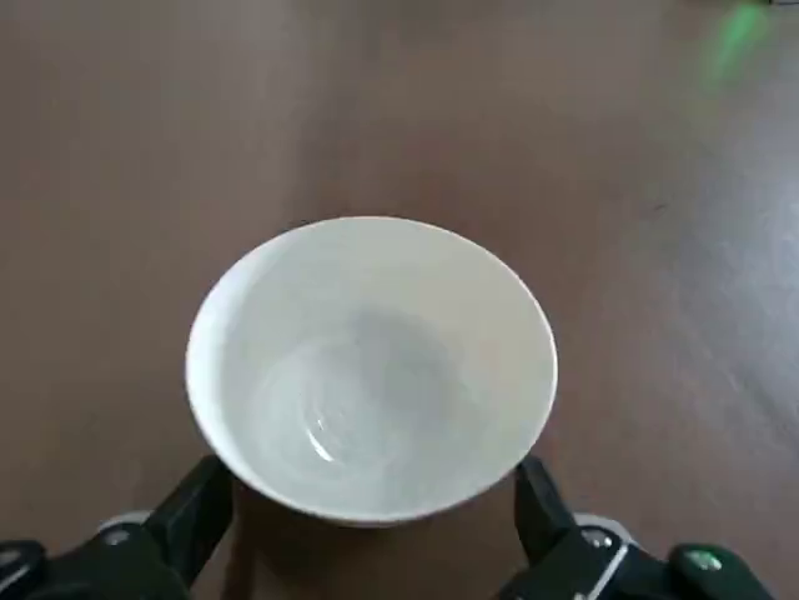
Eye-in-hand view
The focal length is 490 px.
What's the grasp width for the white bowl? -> 108 millimetres
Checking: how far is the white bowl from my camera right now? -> 182 millimetres
